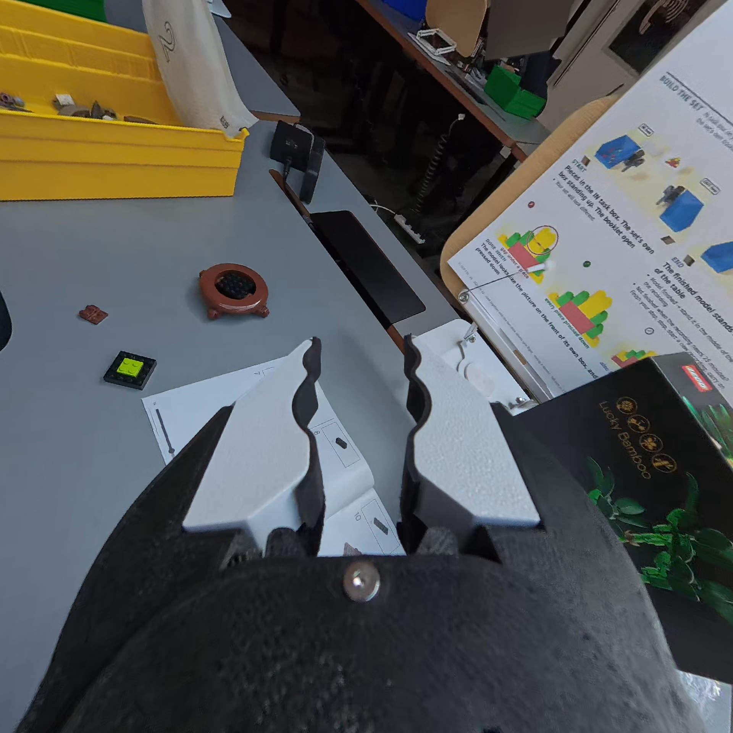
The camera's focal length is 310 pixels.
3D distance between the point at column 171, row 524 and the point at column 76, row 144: 46.5 cm
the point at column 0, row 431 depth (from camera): 25.2 cm
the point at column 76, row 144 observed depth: 32.8 cm
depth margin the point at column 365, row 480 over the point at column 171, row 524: 28.2 cm
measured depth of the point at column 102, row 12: 46.4 cm
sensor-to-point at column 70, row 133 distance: 31.6 cm
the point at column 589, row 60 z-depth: 310.5 cm
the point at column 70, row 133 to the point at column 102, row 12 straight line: 34.4 cm
